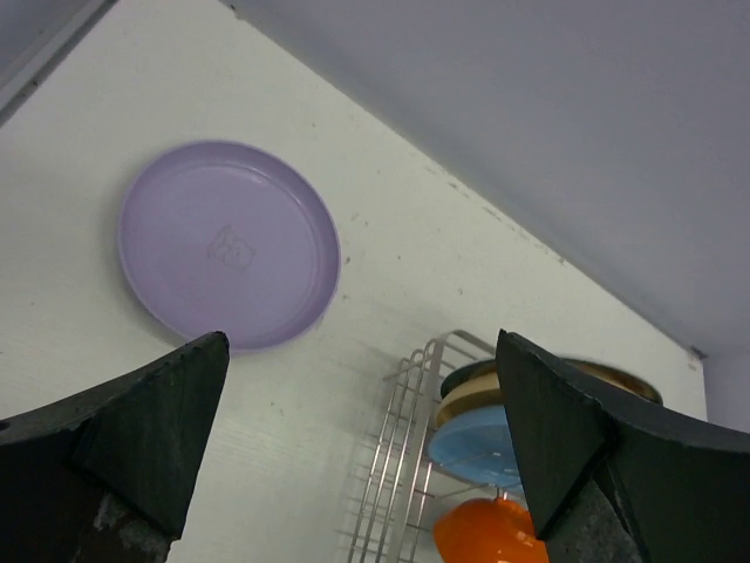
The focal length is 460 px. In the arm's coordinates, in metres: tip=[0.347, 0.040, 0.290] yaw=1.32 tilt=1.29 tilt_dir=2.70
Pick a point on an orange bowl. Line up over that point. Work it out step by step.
Orange bowl: at (485, 530)
Spot straight below the gripper: (176, 427)
Error right in the image: about 0.240 m
Error up in the image: about -0.079 m
Image right, in the arm's axes = (cos(yaw), sin(yaw)) = (cos(1.32), sin(1.32)) = (0.248, 0.969)
Image up, in the arm's axes = (-sin(yaw), cos(yaw)) = (-0.969, 0.248)
Move = error right * image right + error up * image up = 0.240 * (0.248, 0.969) + (-0.079) * (-0.969, 0.248) = (0.136, 0.213) m
Target = tip + move = (0.347, 0.040) + (0.136, 0.213) = (0.483, 0.253) m
Length of the move = sqrt(0.136^2 + 0.213^2) = 0.253 m
Lined up before moving (within 0.02 m)? 0.253 >= 0.02, so no
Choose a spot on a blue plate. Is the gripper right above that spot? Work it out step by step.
Blue plate: at (472, 446)
Spot straight below the gripper: (176, 427)
Error right in the image: about 0.233 m
Error up in the image: about -0.011 m
Image right, in the arm's axes = (cos(yaw), sin(yaw)) = (cos(1.32), sin(1.32)) = (0.248, 0.969)
Image up, in the arm's axes = (-sin(yaw), cos(yaw)) = (-0.969, 0.248)
Move = error right * image right + error up * image up = 0.233 * (0.248, 0.969) + (-0.011) * (-0.969, 0.248) = (0.068, 0.223) m
Target = tip + move = (0.347, 0.040) + (0.068, 0.223) = (0.415, 0.263) m
Length of the move = sqrt(0.068^2 + 0.223^2) = 0.233 m
Lined up (within 0.02 m)? 0.233 >= 0.02, so no
